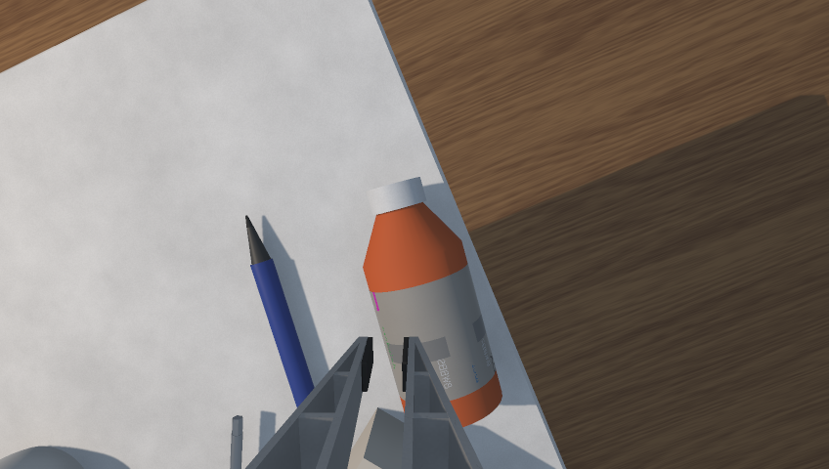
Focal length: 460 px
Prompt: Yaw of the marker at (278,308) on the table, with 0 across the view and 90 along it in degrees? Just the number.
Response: 74

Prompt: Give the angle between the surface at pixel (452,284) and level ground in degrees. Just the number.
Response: 39

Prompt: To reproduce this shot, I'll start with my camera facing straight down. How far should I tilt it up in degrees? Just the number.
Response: 7

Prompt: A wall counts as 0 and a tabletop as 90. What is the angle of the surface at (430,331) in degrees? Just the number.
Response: 87

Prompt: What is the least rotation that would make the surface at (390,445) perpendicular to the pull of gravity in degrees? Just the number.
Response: 90

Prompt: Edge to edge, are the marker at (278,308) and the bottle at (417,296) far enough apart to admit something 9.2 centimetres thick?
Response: no

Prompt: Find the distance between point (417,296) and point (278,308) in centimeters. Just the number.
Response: 9.6

